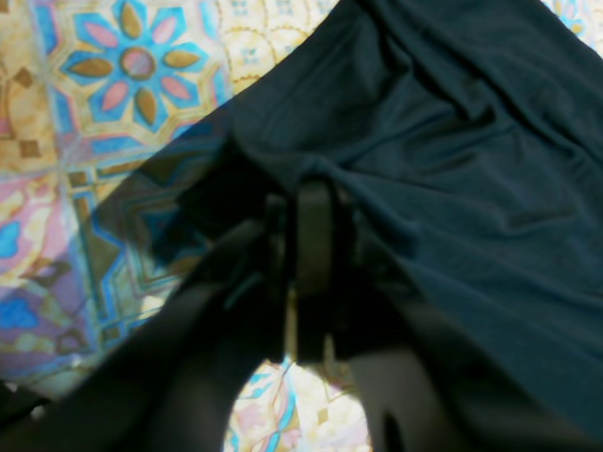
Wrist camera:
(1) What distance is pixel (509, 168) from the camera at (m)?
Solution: Depth: 0.325 m.
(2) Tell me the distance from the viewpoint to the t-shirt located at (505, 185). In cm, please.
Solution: Roughly 31.7 cm from the viewpoint.
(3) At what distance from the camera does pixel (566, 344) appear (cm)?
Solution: Roughly 29.8 cm from the viewpoint.
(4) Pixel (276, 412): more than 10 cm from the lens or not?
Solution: Yes.
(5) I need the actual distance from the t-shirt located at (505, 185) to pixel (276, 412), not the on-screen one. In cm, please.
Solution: I'd say 23.1 cm.
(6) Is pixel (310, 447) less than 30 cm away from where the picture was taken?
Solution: Yes.
